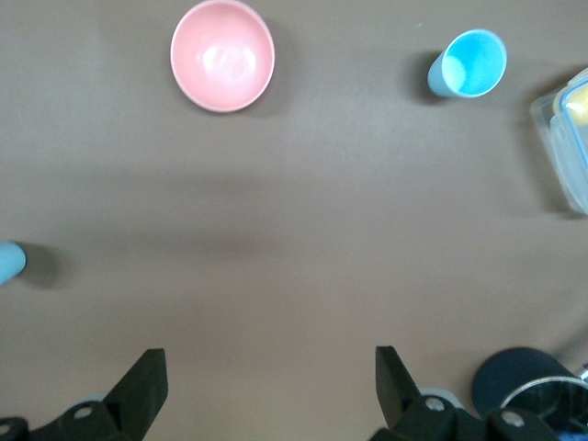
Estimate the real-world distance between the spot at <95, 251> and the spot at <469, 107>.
626 mm

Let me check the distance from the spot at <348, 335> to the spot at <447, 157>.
329 mm

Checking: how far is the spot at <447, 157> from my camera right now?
535 mm

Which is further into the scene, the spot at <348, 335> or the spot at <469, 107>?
the spot at <348, 335>

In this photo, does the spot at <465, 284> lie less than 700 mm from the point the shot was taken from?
yes

